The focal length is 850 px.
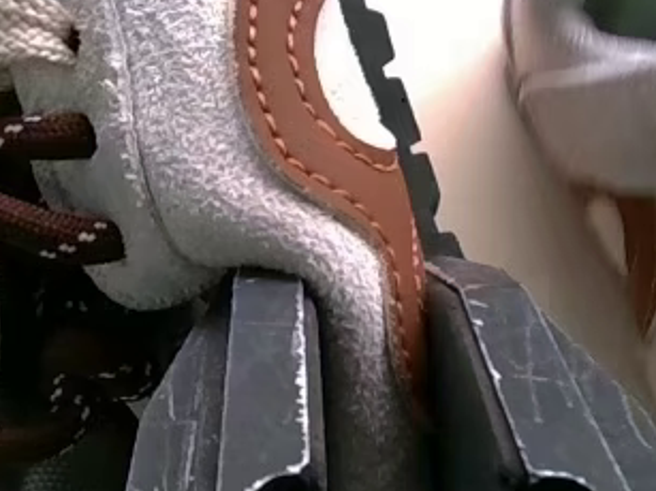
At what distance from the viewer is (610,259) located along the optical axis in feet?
0.59

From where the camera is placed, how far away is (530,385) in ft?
0.22

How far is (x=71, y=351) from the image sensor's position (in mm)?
86

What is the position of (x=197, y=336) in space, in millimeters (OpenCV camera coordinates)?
(-12, 8, 76)

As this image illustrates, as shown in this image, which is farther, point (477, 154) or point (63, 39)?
point (477, 154)

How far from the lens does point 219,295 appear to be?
0.268 ft

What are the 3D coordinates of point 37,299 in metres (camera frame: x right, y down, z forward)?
(-0.031, 0.006, 0.090)

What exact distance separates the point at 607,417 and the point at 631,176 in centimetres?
10.4

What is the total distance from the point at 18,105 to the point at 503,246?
0.12 m

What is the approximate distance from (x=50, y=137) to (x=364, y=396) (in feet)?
0.13

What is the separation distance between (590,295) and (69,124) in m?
0.13

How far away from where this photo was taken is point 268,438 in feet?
0.20

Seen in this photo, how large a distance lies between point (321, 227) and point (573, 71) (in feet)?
0.32

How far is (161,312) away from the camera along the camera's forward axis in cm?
9.0

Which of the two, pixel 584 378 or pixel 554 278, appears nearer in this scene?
pixel 584 378

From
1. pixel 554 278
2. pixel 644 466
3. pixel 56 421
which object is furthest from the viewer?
pixel 554 278

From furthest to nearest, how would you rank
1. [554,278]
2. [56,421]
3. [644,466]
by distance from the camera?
[554,278]
[56,421]
[644,466]

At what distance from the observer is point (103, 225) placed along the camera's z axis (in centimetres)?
8.2

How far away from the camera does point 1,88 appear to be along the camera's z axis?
90 millimetres

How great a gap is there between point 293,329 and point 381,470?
0.02 metres

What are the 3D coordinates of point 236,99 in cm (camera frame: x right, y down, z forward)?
(-0.9, -1.4, 8.2)

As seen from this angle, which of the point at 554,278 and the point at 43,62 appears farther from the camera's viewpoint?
the point at 554,278

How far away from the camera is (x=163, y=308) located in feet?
0.29
